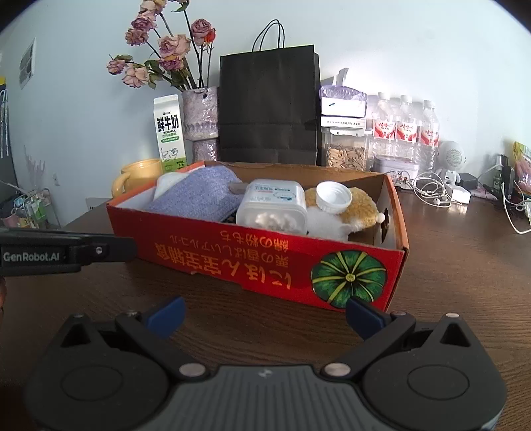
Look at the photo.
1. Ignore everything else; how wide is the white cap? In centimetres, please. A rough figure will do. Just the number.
4
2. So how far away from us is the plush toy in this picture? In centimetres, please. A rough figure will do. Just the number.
28
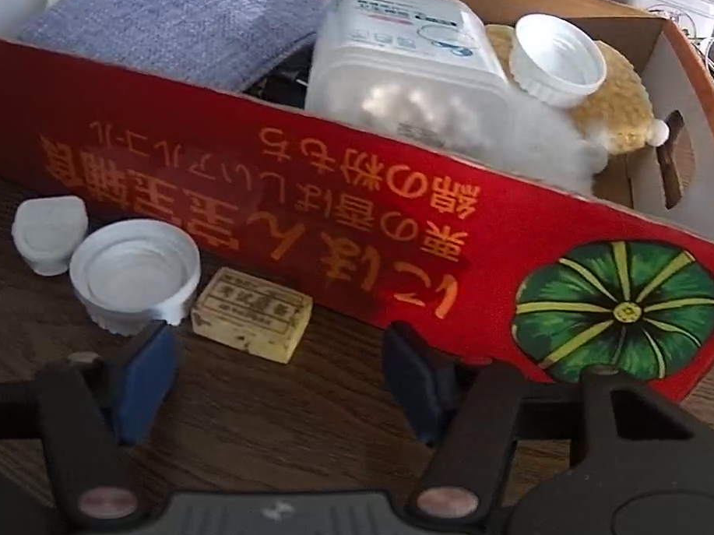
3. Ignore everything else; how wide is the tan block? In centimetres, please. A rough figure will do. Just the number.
2
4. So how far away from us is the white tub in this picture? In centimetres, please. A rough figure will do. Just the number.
16
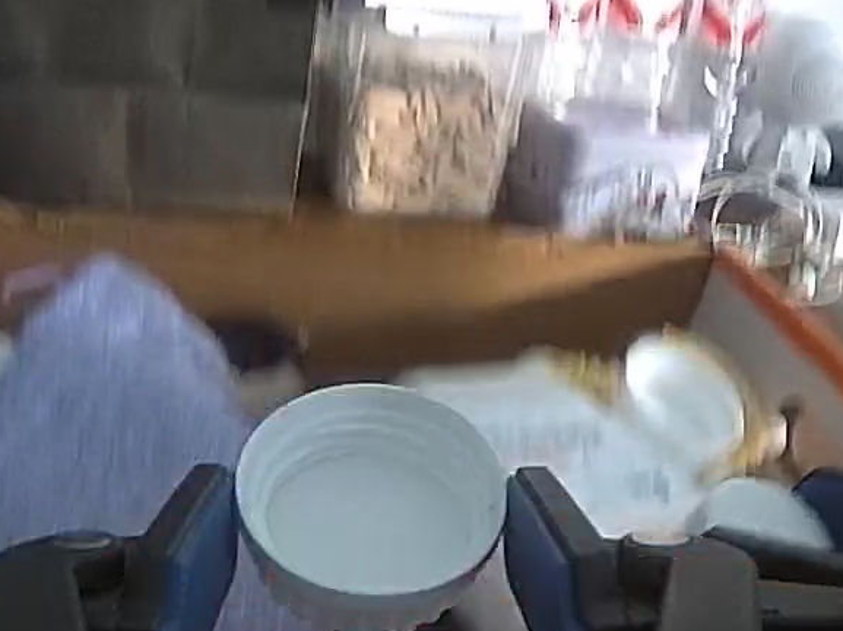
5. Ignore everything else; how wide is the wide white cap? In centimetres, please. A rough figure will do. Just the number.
3
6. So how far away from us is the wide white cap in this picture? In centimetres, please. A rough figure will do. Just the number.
14
